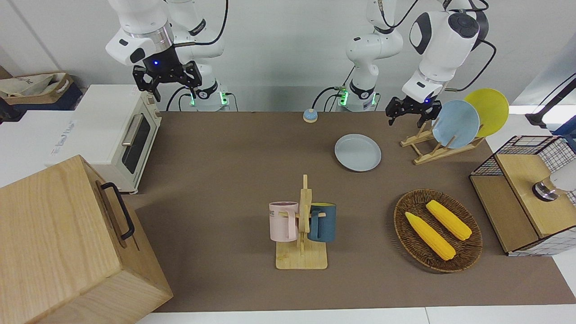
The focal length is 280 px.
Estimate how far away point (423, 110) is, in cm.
81.8
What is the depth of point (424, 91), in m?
0.70
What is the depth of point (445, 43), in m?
0.62
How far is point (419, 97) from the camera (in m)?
0.70
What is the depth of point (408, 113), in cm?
83.3
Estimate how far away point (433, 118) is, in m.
0.84
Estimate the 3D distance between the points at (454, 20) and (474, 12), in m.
0.14
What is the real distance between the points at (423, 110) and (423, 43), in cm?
20.5
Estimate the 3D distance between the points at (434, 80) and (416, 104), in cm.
9.4
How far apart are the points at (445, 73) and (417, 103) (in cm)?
11.2
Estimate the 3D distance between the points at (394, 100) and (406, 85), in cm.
9.8
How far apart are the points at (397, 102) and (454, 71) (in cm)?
16.4
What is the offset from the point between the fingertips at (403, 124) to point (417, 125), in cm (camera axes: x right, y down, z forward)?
4.2, 0.4, -0.6
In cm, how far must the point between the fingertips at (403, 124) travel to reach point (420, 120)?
4.9
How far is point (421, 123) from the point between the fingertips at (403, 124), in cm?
5.2
